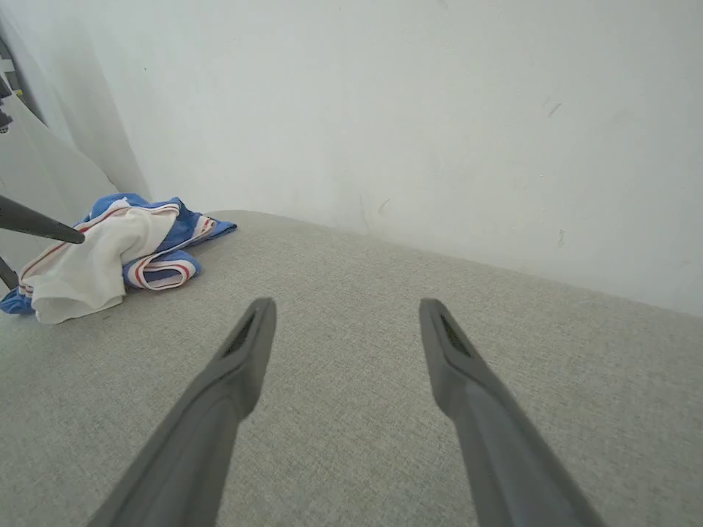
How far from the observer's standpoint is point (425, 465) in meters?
0.145

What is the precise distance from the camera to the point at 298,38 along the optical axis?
489mm

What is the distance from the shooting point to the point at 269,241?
413mm

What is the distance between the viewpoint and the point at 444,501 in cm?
13.1

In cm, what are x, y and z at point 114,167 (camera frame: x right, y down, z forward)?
(-72.4, -29.2, 112.2)

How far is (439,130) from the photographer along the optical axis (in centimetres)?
42.1

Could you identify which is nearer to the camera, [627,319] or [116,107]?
[627,319]

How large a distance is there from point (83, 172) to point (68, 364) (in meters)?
0.925

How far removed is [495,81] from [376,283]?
9.37 inches

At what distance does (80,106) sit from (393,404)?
132.5 centimetres

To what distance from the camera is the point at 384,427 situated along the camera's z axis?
16.5cm

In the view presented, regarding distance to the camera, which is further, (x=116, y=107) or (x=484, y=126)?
(x=116, y=107)

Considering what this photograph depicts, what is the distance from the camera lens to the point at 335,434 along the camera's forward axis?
0.164 m

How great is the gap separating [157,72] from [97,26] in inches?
9.68

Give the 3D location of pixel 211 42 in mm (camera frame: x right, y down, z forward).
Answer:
(-224, -354, 600)

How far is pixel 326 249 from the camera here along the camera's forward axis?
0.379 meters

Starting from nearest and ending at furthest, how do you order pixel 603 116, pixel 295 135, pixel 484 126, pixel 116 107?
1. pixel 603 116
2. pixel 484 126
3. pixel 295 135
4. pixel 116 107

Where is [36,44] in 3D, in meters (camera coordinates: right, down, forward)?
(-0.953, -0.666, 1.101)

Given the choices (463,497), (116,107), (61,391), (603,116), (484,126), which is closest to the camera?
(463,497)

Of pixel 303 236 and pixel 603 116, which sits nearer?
pixel 603 116

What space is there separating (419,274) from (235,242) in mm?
224

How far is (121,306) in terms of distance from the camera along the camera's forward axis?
0.311 metres
